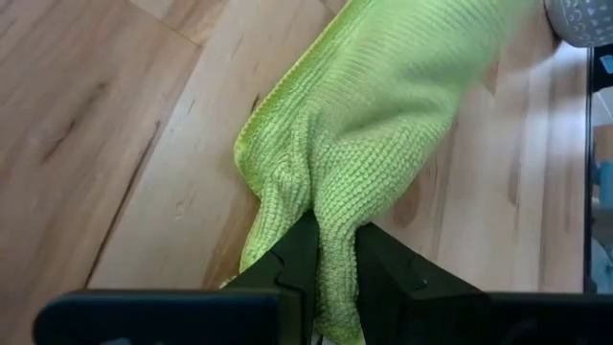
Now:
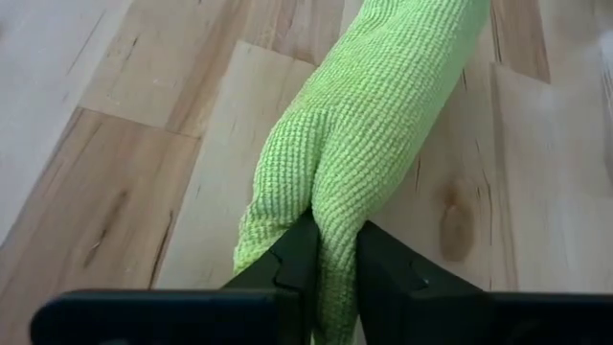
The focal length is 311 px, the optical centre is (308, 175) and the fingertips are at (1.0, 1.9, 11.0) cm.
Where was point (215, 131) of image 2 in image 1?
[217, 43]
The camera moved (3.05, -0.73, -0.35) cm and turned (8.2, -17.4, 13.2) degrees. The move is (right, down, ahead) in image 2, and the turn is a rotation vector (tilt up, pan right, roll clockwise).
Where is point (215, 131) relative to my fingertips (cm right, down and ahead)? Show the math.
Match in image 1: (217, 43)
Lens distortion: small
Corrected for the turn = (217, 43) rotated by (-8.2, 17.4, -13.2) degrees = (295, 109)
Parallax in x = 295 - 215 = 80 px
Pixels from centre = 295 - 308 = -13 px
Depth = (focal length * move right - pixels from centre * move ahead) / parallax = (311 * 3.05 - (-13) * (-0.35)) / 80 = (948.55 - 4.55) / 80 = 944 / 80 = 11.8 cm
Right of the camera = (x - centre x) * depth / focal length = (215 - 308) * 11.8 / 311 = -3.5 cm
Down from the camera = (y - centre y) * depth / focal length = (131 - 175) * 11.8 / 311 = -1.7 cm
Offset = (right, down, depth) - fingertips = (-3.5, -1.7, 11.8) - (1.0, 1.9, 11.0) = (-4.5, -3.6, 0.8) cm
If I closed now, would that point be between the fingertips? no
